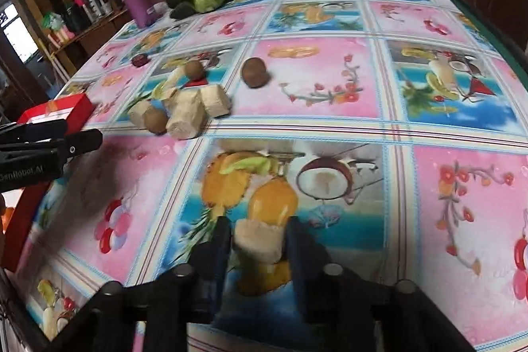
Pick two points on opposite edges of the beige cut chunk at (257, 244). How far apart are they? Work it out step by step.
True size ≈ 1.8 cm
Opposite edges: (254, 259), (263, 221)
Apparent size = √((263 − 254)² + (259 − 221)²) = 39 px
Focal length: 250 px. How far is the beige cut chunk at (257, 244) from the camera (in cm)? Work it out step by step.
Depth = focal length × true size ÷ apparent size = 250 × 1.8 ÷ 39 = 11.5 cm
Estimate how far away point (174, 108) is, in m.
0.19
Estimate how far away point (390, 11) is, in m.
0.26
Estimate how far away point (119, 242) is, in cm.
14.7
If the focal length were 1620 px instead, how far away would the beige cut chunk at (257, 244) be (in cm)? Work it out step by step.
Depth = focal length × true size ÷ apparent size = 1620 × 1.8 ÷ 39 = 74.8 cm
